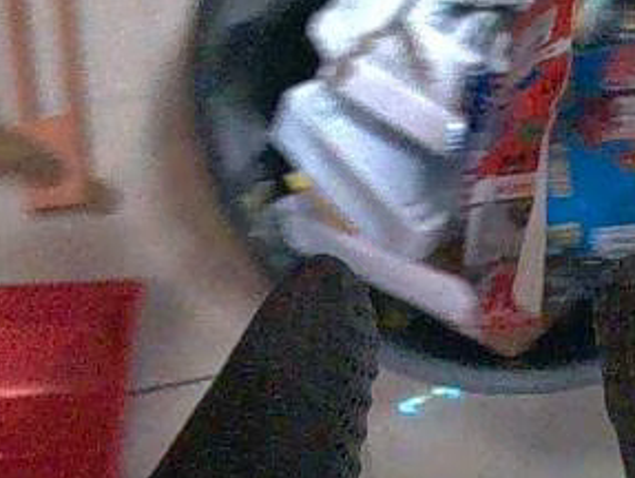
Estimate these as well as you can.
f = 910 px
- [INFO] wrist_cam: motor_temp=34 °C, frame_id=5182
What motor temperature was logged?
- The logged motor temperature was 34 °C.
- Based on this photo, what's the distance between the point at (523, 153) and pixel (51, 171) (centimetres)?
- ~27.2 cm
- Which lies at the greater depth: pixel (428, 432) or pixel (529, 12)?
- pixel (428, 432)
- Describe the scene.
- The camera looks down into a round dark bin filled with crumpled white items and colourful packaging, with dark textured gripper fingers in front of it. The bin stands on a pale tiled floor, with a red object at the lower left and an orange-brown one at the upper left. The picture is quite blurry.
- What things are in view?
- A round dark bin holding crumpled white items and red and blue packaging, a red object, an orange-brown object, the dark gripper fingers and a pale floor.
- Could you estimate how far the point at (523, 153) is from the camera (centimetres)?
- ~39.7 cm
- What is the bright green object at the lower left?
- It's red, not green.
